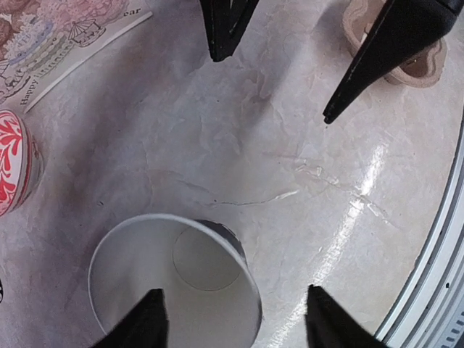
Suppose a robot drags the red-patterned bowl seen at (22, 166) a little to the right. Relative to the image, is that toward the centre or away from the centre? -> toward the centre
Reading the photo right to left like a line of Arabic text, do you come to the red-patterned bowl seen at (22, 166) after or before the photo's centre? -> after
